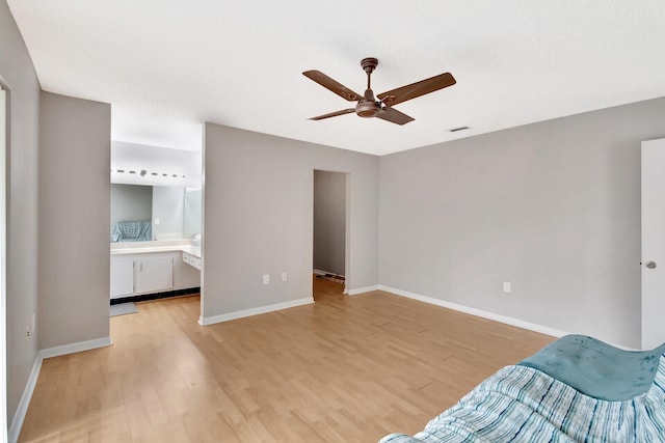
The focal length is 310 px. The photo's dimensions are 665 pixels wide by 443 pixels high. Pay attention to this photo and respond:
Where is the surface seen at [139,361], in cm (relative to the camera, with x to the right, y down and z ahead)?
(-169, 123, 276)

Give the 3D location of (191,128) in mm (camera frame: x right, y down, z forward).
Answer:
(-1754, -1165, 3920)

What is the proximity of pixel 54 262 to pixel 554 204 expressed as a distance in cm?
501

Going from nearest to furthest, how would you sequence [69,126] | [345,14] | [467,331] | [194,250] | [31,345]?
[345,14]
[31,345]
[69,126]
[467,331]
[194,250]

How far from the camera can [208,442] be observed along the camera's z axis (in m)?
1.79

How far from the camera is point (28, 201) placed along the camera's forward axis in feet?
7.48

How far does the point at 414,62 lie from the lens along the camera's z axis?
222 centimetres

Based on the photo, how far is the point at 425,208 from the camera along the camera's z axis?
4.77 m

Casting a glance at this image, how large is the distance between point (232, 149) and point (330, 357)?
2.66m

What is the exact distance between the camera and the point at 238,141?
394cm

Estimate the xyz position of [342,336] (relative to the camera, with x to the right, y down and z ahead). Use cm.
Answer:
(11, 123, 336)

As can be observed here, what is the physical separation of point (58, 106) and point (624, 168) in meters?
5.31

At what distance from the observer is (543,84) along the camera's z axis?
2564 millimetres

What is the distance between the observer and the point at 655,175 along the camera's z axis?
2.71 meters

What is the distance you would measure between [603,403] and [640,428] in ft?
0.72

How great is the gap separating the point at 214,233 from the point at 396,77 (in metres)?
2.65

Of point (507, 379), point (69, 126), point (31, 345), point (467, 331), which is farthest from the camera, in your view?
point (467, 331)

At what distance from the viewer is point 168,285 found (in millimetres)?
4715

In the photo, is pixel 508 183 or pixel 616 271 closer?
pixel 616 271

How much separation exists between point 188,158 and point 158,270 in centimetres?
188

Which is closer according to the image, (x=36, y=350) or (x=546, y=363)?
(x=546, y=363)

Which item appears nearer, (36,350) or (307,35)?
(307,35)

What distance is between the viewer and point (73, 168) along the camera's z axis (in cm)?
293
